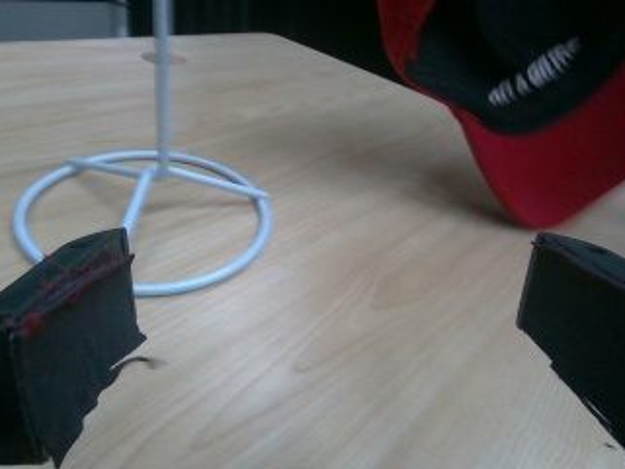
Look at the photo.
Between the spot at pixel <239, 219> and the spot at pixel <397, 417>, what's closest to the camera? -> The spot at pixel <397, 417>.
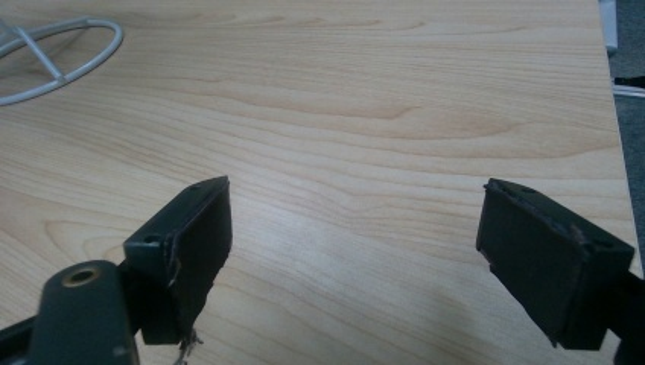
Between the spot at pixel <327, 155> and the spot at pixel <557, 269>, what's closest to the camera? -> The spot at pixel <557, 269>.
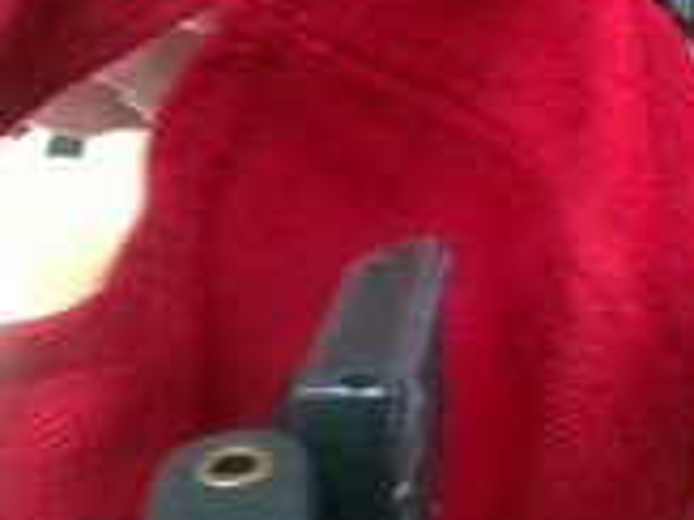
Between the spot at pixel <393, 240> and the spot at pixel <342, 351>, what's closest to the camera? -> The spot at pixel <342, 351>.
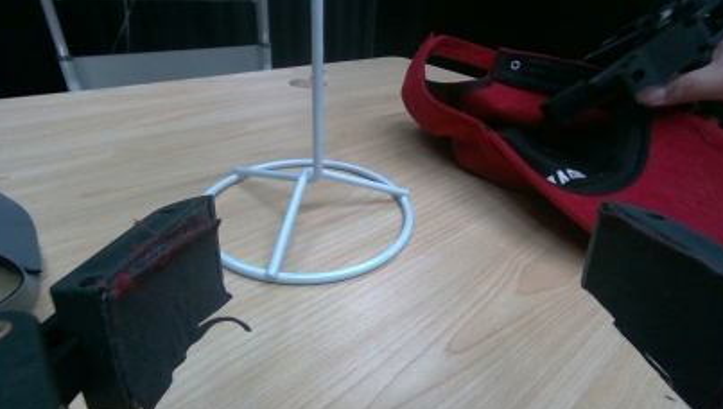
Between the spot at pixel <413, 187> and the spot at pixel <368, 300>, what's closest to the camera? -> The spot at pixel <368, 300>.
